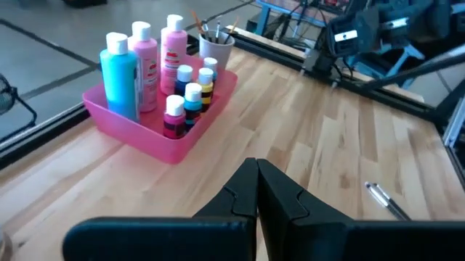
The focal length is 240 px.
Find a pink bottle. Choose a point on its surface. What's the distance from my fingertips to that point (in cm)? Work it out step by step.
Where the fingertips would meet: pixel (255, 173), depth ~ 11.0 cm
Pink bottle: pixel (142, 44), depth ~ 38.3 cm
Ahead = object depth - fingertip depth = 38.3 - 11.0 = 27.3 cm
Right of the fingertips ~ -15.9 cm
Down from the fingertips ~ -16.3 cm
Total distance = sqrt(ahead**2 + right**2 + down**2) = sqrt(27.3**2 + (-15.9)**2 + (-16.3)**2) = 35.5 cm
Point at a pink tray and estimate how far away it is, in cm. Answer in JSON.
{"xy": [141, 135], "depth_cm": 36.3}
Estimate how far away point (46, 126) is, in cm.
37.7
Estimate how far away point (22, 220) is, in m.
0.28
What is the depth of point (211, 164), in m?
0.41
